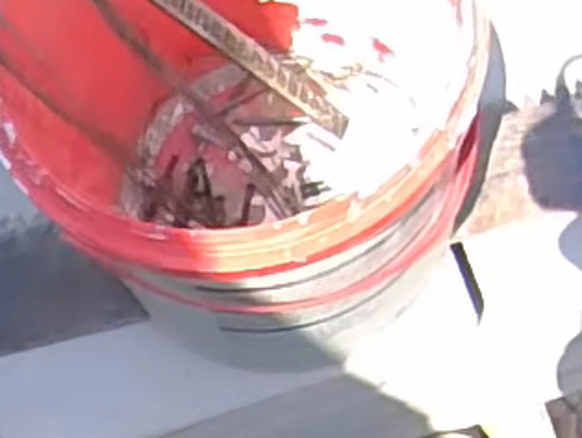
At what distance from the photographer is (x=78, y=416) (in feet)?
1.712

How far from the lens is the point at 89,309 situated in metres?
0.537

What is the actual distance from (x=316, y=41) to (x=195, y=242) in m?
0.232

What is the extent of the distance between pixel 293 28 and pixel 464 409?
1.212 ft

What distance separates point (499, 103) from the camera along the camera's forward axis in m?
0.560

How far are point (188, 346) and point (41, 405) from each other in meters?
0.078

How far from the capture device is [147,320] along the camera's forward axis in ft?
1.735

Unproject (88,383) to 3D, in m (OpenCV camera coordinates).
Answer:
(-0.099, 0.080, 0.525)

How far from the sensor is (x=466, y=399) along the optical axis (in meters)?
0.799

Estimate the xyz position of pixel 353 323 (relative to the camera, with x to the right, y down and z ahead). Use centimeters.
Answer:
(2.8, 4.7, 47.1)

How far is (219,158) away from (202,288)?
0.165m

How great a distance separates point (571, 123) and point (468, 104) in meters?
0.201

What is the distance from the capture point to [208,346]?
0.517 meters

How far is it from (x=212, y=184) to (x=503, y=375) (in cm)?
33.4

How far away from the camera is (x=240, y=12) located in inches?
20.85

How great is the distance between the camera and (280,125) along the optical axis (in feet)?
1.855

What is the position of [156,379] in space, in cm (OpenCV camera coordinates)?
(-6.5, 7.8, 51.8)

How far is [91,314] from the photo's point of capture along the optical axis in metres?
0.536
